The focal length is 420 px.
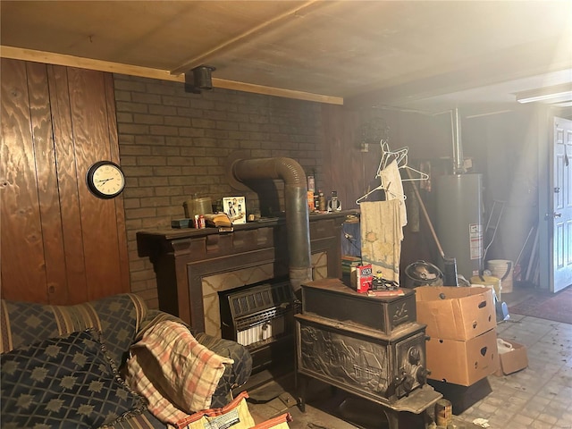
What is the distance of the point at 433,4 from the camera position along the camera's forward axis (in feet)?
6.59

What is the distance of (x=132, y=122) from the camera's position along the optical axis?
2793 mm

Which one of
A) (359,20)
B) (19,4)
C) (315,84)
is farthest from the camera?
(315,84)

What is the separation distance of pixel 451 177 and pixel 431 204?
0.55 m

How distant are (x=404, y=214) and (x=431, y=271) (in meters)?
1.40

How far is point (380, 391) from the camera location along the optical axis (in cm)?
223

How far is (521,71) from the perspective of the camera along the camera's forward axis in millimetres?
3062

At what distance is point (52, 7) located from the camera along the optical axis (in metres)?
1.87

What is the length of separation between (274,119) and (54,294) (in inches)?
84.2

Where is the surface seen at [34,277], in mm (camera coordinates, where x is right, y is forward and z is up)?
(-1483, 2459, -371)

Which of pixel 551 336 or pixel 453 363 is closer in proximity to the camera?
pixel 453 363

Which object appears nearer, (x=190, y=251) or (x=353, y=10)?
(x=353, y=10)

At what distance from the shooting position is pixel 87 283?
2654 mm

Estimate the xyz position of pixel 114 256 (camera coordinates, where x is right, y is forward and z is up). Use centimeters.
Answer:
(-113, 274, -28)

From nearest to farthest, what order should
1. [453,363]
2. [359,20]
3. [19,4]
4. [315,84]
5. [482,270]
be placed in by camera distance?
[19,4] < [359,20] < [453,363] < [315,84] < [482,270]

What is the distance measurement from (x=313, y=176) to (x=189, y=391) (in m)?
2.33

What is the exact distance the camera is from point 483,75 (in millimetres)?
3215

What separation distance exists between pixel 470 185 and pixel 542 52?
2.08 metres

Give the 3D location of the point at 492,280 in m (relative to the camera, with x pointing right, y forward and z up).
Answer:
(2.15, 4.35, -0.69)

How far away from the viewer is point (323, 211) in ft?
12.0

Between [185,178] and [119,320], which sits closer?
[119,320]

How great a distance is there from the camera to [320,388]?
2992 millimetres

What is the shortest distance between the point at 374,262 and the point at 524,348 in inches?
50.4
